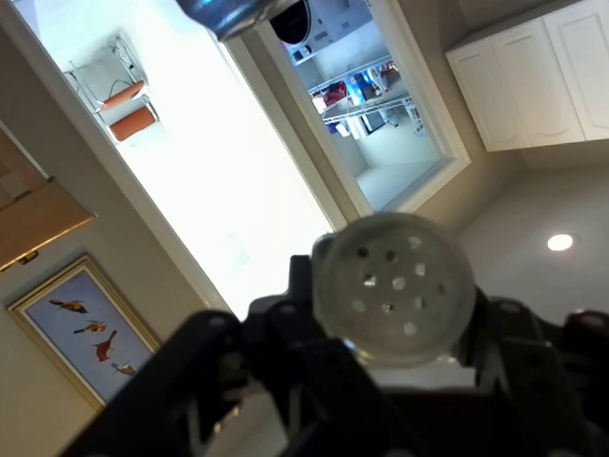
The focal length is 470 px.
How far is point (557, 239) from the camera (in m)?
2.661
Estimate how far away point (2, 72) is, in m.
1.895
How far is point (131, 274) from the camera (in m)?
2.132
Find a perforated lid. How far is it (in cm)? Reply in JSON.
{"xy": [396, 289], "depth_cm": 13.5}
